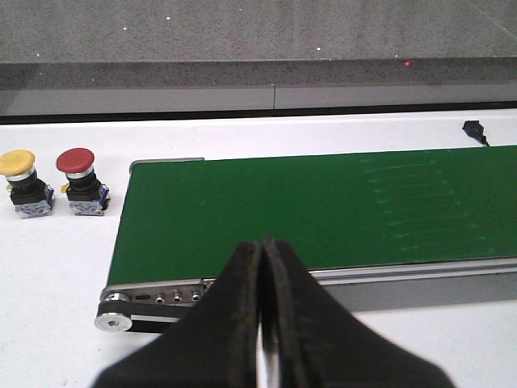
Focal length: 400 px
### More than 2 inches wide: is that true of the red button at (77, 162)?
no

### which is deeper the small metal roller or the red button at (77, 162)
red button

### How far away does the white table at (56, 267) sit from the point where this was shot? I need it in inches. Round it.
16

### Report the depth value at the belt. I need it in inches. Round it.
15

